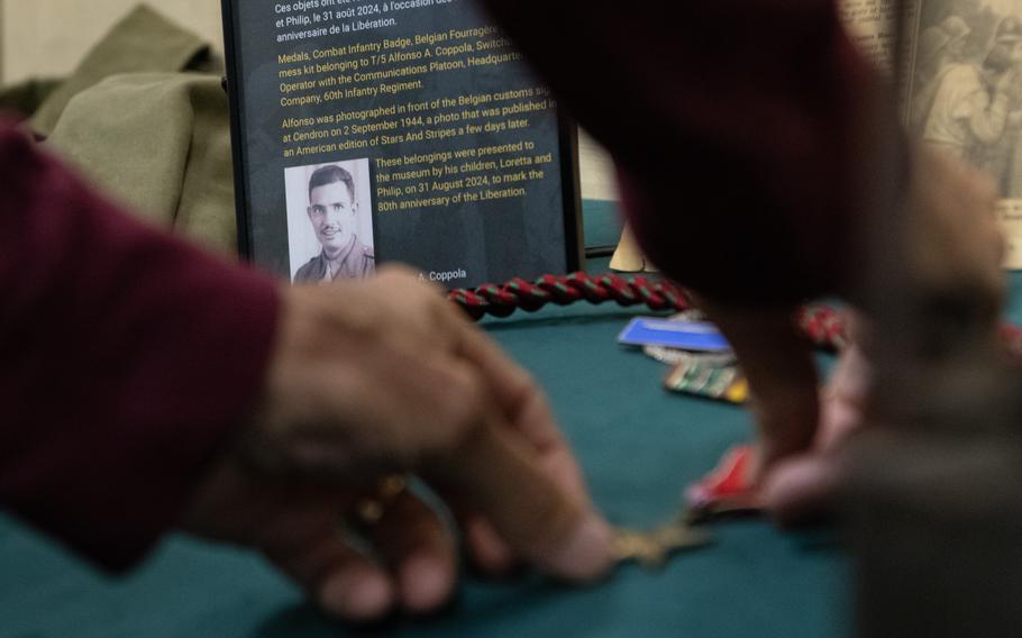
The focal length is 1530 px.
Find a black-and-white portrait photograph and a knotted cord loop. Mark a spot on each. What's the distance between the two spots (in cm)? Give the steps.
Black-and-white portrait photograph: pixel (330, 221), depth ~ 78.9 cm
Knotted cord loop: pixel (569, 294), depth ~ 73.7 cm
Gap in the image plane ~ 12.7 cm
Depth gap = 78.9 - 73.7 = 5.2 cm
Straight-line distance = sqrt(gap in the image plane**2 + depth gap**2) = sqrt(12.7**2 + 5.2**2) = 13.7 cm
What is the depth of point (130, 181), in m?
0.858
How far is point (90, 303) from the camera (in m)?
0.388
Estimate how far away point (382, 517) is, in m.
0.464
